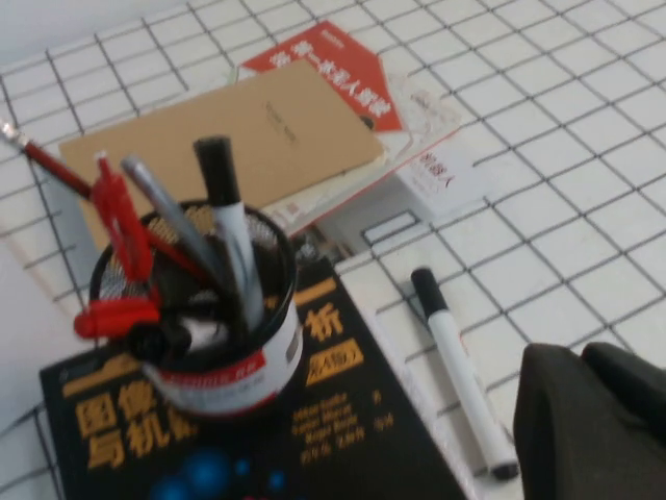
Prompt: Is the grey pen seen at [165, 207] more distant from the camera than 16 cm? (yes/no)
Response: yes

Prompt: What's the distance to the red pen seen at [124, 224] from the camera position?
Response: 25.2 cm

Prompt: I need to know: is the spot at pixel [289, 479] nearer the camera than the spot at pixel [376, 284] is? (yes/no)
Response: yes

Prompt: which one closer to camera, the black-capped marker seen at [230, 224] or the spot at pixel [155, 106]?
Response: the black-capped marker seen at [230, 224]

